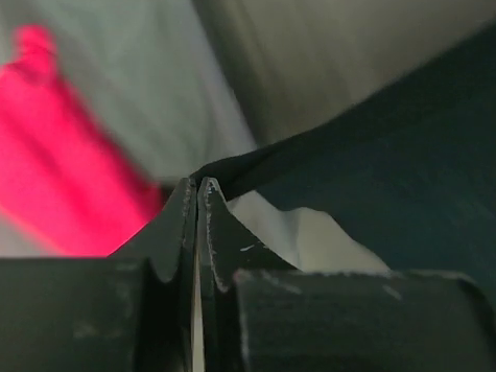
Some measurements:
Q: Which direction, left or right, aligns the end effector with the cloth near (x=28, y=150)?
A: left
